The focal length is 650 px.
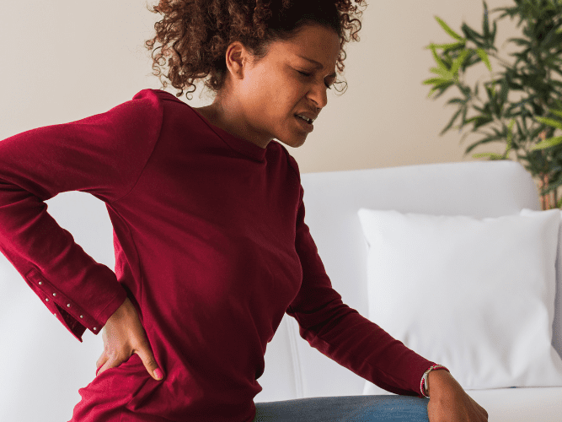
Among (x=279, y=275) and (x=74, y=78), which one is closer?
(x=279, y=275)

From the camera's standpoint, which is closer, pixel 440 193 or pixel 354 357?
pixel 354 357

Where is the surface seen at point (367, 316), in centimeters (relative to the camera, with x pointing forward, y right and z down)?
(166, 22, 27)

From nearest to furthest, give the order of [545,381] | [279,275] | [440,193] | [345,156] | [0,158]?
[0,158] → [279,275] → [545,381] → [440,193] → [345,156]

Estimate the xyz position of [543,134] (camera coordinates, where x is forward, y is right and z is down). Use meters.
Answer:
(2.47, 1.00, -0.29)

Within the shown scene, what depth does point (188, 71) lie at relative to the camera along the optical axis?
0.97 meters

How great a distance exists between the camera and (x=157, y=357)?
83 centimetres

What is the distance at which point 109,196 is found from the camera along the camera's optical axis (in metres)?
0.81

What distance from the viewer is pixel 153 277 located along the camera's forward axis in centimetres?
83

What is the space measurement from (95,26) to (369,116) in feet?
3.25

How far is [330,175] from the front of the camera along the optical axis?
175cm

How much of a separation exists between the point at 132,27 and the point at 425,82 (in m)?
0.99

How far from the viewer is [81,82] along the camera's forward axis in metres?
2.04

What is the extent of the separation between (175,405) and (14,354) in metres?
0.76

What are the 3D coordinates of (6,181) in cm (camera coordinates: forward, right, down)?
(76, -32, -3)

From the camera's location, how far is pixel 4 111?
1966mm

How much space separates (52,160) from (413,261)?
1029mm

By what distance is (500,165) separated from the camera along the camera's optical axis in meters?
1.86

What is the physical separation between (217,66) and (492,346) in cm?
96

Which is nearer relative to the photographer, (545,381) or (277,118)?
(277,118)

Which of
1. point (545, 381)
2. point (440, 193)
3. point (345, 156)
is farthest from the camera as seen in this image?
point (345, 156)

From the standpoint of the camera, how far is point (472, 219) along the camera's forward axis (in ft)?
5.36

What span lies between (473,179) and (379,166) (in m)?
0.63
